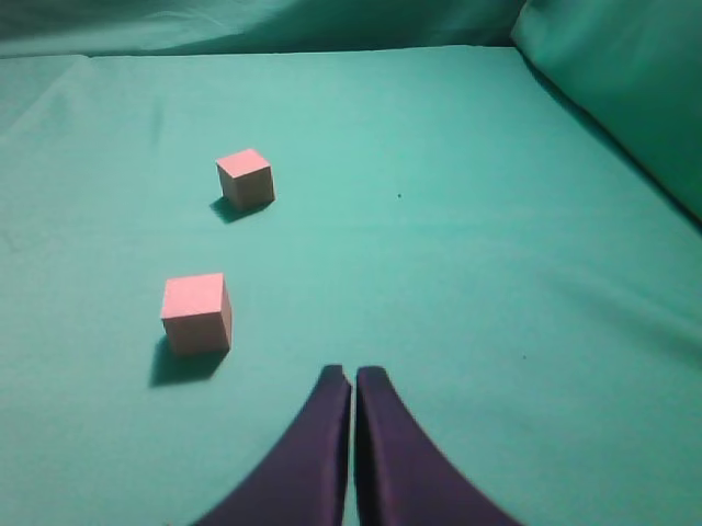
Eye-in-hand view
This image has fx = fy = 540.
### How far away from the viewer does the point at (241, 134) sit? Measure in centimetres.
Around 50.7 centimetres

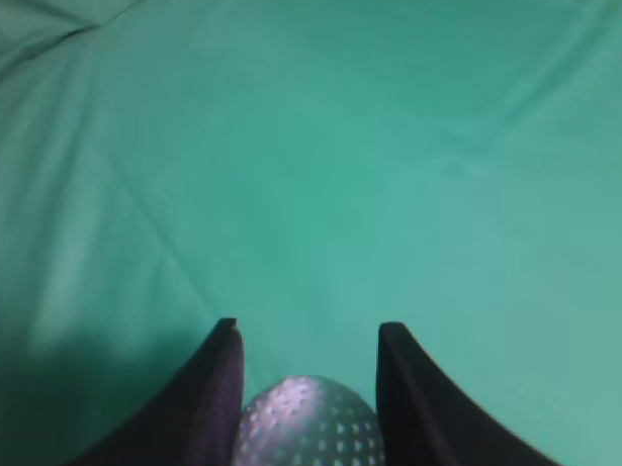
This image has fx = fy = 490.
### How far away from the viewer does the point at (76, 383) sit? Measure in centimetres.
Around 30.0 centimetres

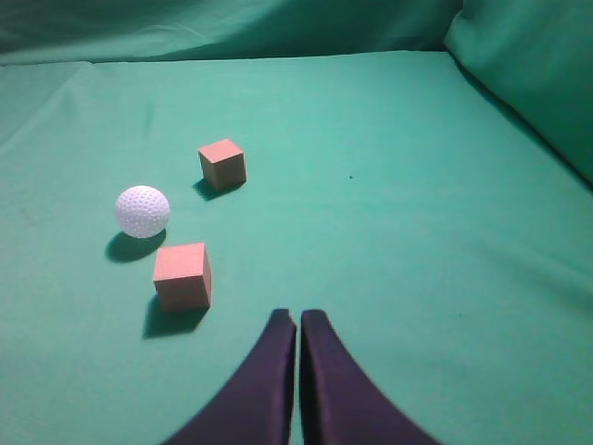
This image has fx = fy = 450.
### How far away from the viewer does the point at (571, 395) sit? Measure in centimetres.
Around 24.0 centimetres

